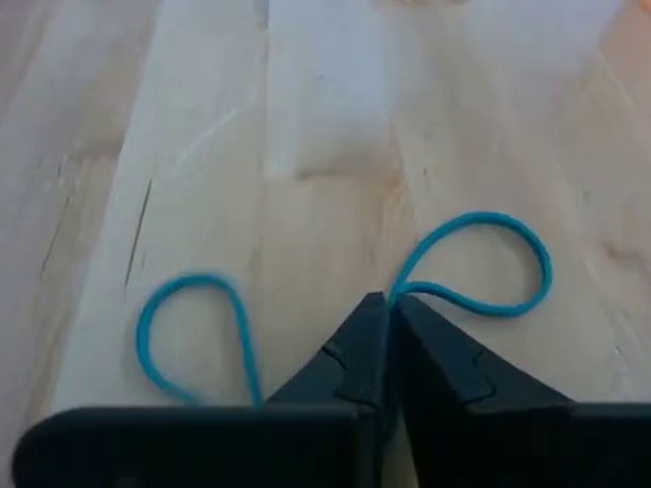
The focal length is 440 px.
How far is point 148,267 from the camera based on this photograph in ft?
0.40

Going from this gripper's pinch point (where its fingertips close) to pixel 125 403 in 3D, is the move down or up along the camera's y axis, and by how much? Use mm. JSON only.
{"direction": "down", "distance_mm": 17}

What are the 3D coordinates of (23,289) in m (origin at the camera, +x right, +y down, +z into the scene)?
(-0.077, 0.012, 0.118)

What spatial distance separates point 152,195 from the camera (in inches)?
5.27

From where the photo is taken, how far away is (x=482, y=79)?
6.24 inches

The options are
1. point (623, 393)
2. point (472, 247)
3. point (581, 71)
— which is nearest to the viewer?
point (623, 393)

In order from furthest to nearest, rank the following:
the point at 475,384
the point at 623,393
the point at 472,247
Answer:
the point at 472,247 → the point at 623,393 → the point at 475,384

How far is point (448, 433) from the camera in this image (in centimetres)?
6.8

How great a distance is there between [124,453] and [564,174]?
138 mm

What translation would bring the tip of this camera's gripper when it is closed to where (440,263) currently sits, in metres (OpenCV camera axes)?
(0.013, -0.013, 0.011)

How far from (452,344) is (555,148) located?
0.313 feet

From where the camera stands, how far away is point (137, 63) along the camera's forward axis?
16.7 centimetres

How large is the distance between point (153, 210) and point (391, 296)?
7.2 centimetres

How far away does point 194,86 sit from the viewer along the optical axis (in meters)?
0.16

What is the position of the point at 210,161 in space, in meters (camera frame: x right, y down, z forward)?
(-0.035, -0.026, 0.140)

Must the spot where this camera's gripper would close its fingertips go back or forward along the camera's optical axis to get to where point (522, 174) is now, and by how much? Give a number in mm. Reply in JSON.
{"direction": "forward", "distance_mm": 26}

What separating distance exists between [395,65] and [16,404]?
0.15 metres

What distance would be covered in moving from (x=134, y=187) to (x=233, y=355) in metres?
0.06

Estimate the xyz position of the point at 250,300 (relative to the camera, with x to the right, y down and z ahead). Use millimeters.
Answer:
(-19, 14, 115)

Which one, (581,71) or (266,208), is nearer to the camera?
(266,208)

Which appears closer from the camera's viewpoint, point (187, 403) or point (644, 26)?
point (187, 403)

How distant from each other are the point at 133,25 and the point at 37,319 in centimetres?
12.5

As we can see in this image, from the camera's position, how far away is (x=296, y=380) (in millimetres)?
64

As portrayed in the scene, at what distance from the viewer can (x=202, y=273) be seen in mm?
119

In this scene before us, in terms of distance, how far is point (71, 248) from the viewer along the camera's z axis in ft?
0.41

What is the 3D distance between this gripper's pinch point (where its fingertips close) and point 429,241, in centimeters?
2.5

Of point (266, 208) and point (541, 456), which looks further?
point (266, 208)
